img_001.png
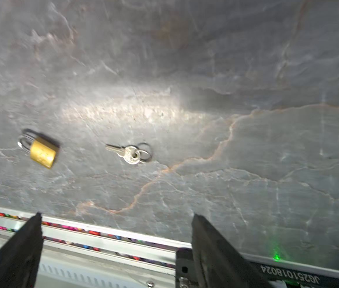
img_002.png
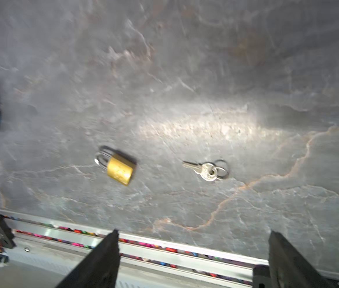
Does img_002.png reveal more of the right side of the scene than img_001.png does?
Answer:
no
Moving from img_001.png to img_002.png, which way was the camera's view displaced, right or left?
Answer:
left
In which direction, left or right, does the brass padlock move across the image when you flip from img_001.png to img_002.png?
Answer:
right
